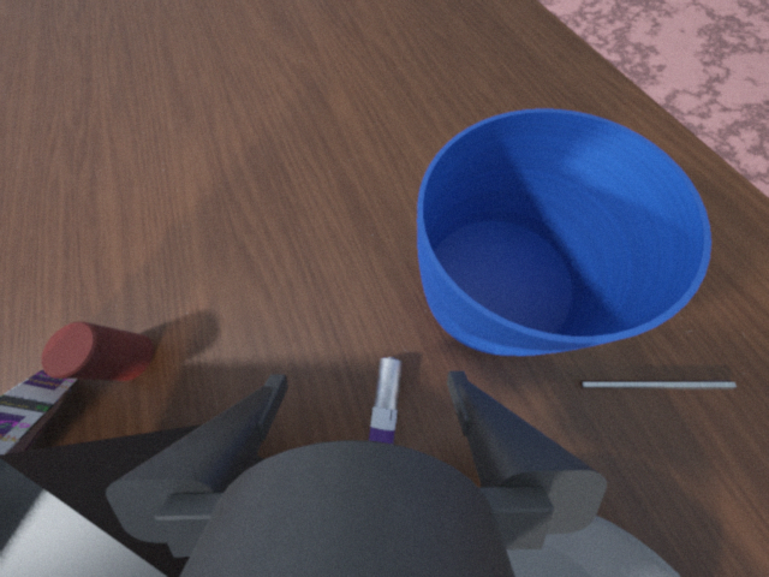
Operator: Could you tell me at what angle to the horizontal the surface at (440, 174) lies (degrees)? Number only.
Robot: 89
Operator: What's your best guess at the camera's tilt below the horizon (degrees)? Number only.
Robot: 69
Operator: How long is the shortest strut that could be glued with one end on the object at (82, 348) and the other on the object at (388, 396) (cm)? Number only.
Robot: 16.2
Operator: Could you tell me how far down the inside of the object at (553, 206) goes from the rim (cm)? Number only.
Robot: 8.2
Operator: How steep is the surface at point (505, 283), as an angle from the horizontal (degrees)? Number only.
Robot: 0
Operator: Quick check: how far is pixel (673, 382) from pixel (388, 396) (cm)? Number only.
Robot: 16.5
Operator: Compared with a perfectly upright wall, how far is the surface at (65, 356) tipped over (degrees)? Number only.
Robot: 90
